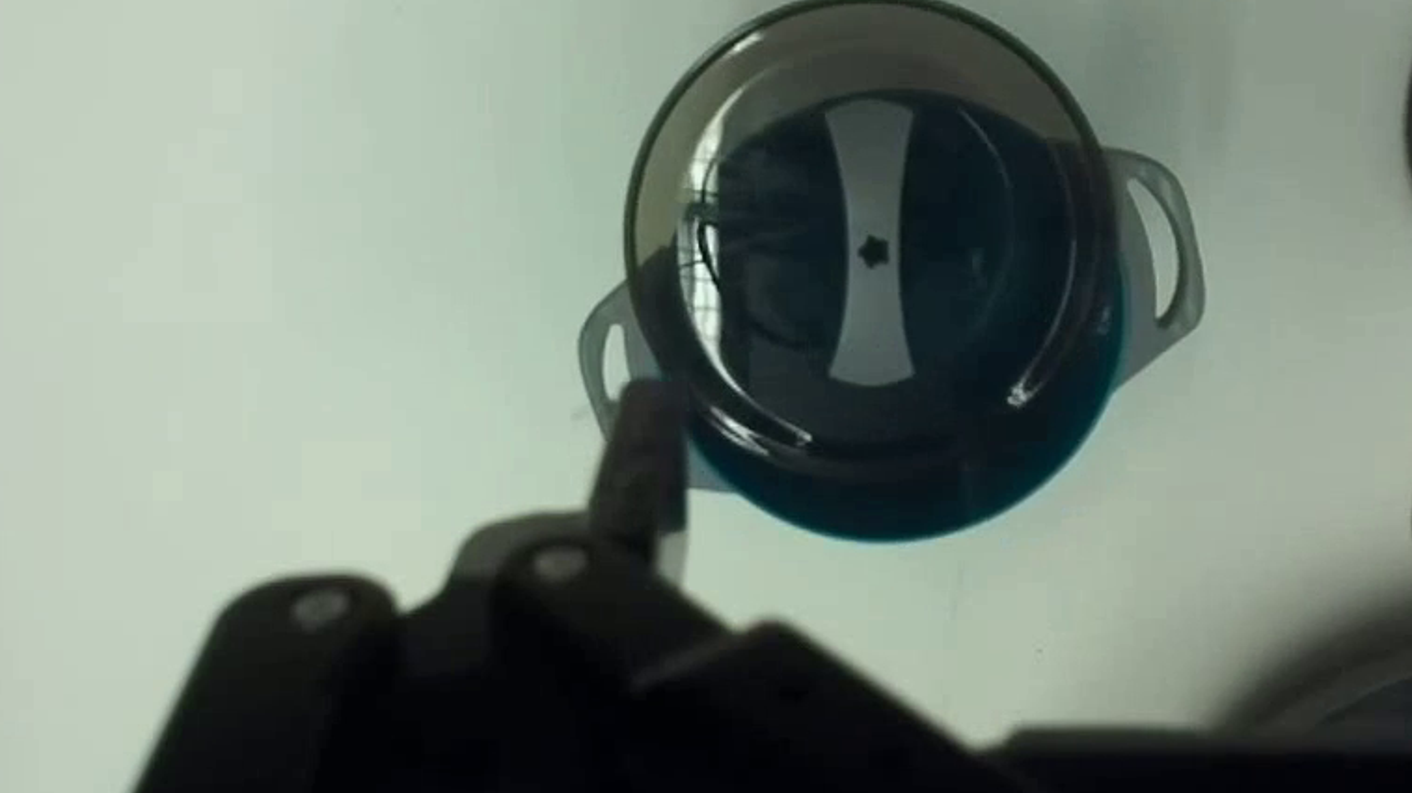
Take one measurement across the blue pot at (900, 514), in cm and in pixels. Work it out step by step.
Real size ≈ 12.9 cm
Edge pixels: (677, 84), (1075, 449)
Size in the image = √((1075 − 677)² + (449 − 84)²) = 540 px
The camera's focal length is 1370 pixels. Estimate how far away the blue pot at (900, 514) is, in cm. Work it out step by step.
Distance = focal length × real size / size in the image = 1370 × 12.9 / 540 = 32.7 cm
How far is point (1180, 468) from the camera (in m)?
0.43
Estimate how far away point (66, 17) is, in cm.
37.5
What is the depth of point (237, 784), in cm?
9.0
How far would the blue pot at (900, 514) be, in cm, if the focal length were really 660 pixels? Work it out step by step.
Distance = focal length × real size / size in the image = 660 × 12.9 / 540 = 15.8 cm
